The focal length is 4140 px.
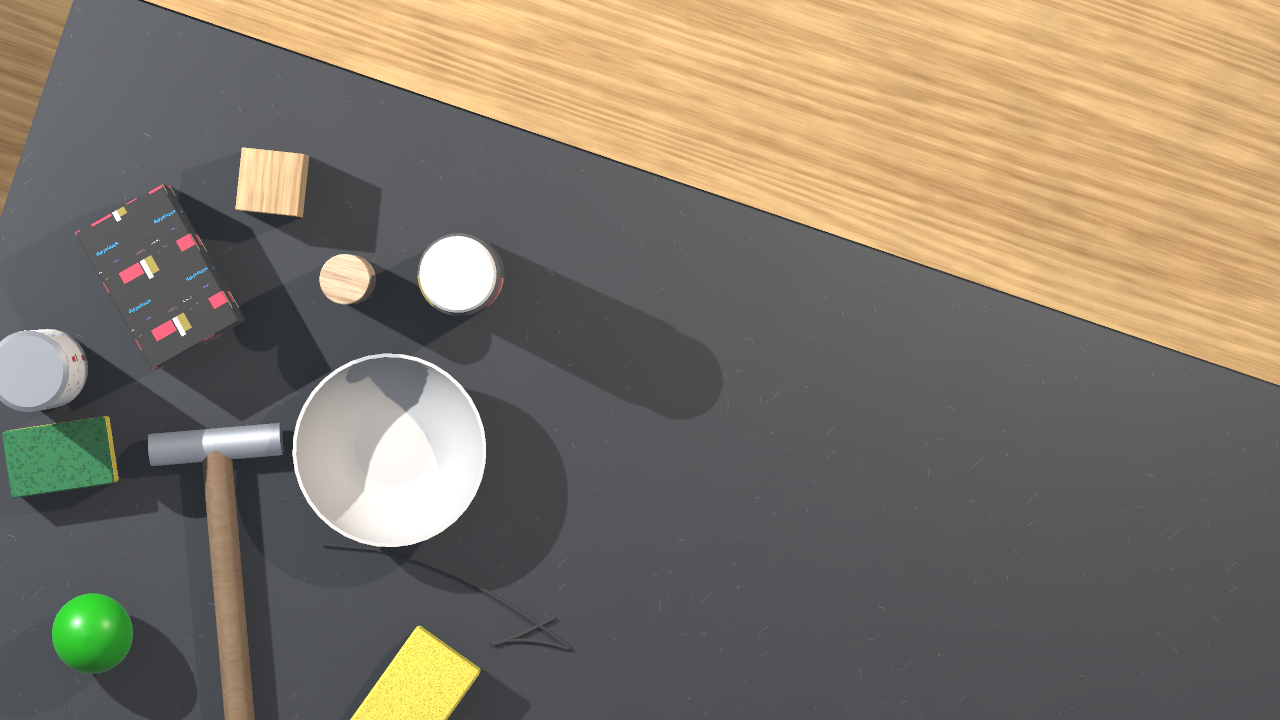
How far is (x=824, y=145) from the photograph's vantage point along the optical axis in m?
4.181

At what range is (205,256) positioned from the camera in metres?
3.429

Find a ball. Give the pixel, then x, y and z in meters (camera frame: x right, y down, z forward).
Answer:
[92, 633], at (-0.451, 0.225, 3.405)

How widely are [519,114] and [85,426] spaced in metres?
0.874

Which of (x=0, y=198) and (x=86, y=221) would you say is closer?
(x=86, y=221)

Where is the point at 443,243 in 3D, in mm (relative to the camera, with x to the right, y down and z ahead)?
(-158, -94, 3336)

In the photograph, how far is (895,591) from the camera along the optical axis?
3.470m

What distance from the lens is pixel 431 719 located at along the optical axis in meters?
3.439

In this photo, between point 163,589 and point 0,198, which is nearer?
point 163,589

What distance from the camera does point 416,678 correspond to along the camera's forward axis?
135.36 inches

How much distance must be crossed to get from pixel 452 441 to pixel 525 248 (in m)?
0.173

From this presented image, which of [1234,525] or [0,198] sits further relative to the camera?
[0,198]

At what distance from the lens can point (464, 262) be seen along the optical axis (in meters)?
3.336

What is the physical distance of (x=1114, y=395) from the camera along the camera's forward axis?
136.48 inches

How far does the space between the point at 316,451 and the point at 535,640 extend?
0.242 metres

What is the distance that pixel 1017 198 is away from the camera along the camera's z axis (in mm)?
4181

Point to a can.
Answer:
(41, 370)

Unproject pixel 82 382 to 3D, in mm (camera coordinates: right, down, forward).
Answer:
(-464, 19, 3443)

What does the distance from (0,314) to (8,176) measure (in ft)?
2.422
